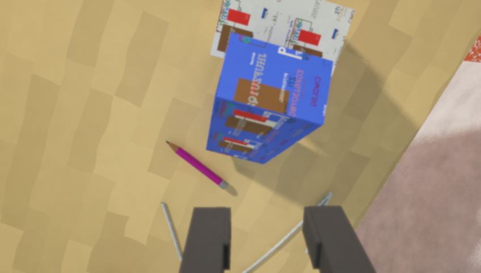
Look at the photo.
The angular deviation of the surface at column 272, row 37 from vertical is 90°.
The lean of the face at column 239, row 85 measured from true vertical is 58°.
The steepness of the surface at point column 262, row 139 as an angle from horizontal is 58°.
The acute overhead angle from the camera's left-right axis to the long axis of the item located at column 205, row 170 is 40°.
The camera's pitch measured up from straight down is 18°.
